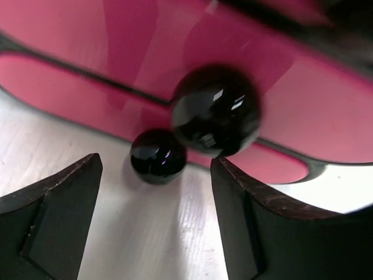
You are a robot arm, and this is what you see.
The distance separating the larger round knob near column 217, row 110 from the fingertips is 7.2 cm.
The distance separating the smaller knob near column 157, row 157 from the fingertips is 2.1 cm.
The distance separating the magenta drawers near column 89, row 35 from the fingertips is 8.1 cm.
